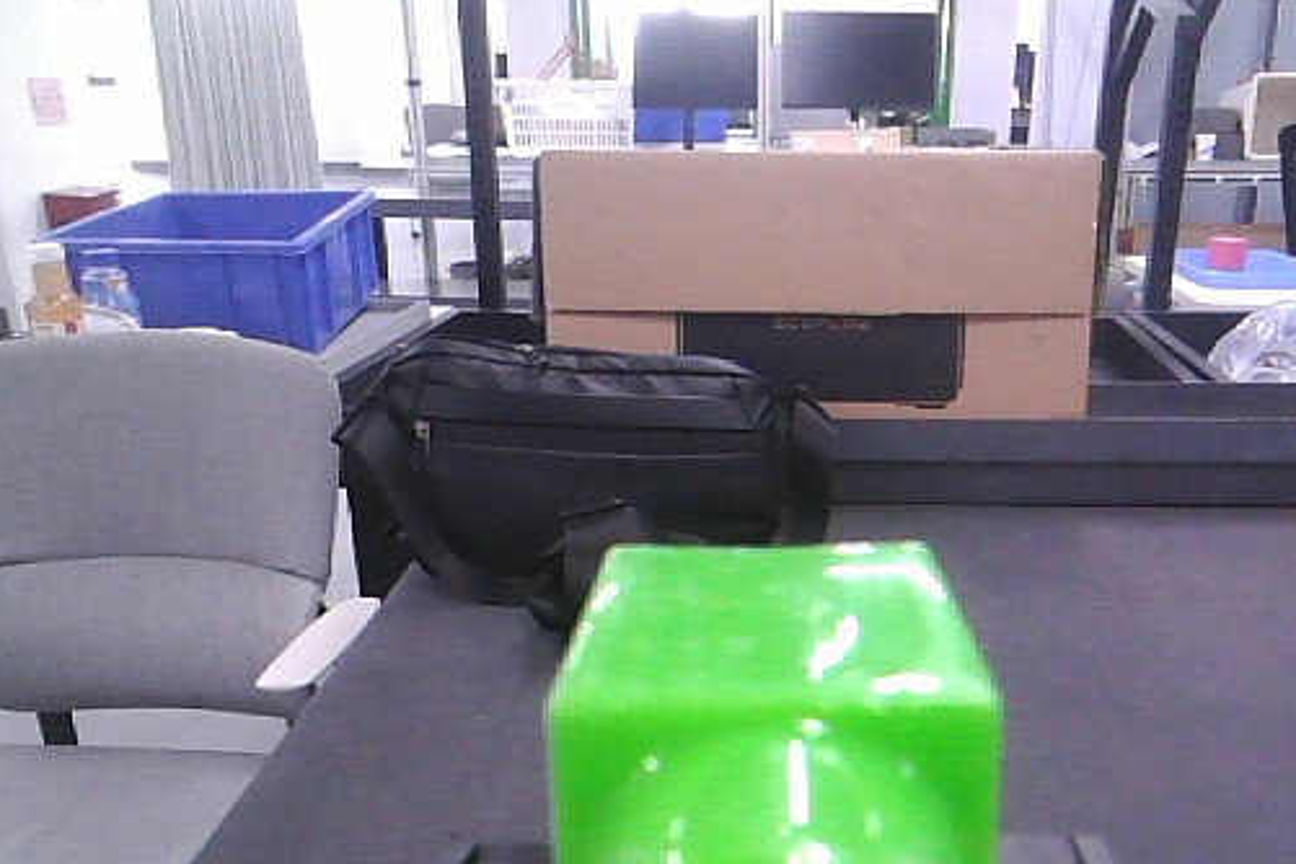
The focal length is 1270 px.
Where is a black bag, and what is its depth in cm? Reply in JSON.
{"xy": [518, 459], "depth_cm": 90.3}
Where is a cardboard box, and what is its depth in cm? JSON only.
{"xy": [917, 280], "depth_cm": 101.9}
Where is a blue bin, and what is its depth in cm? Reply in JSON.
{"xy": [278, 267], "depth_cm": 154.6}
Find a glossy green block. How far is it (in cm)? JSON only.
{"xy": [772, 720], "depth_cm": 8.5}
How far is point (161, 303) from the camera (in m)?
1.548
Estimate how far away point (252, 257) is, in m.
1.540
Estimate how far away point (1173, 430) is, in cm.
103.7
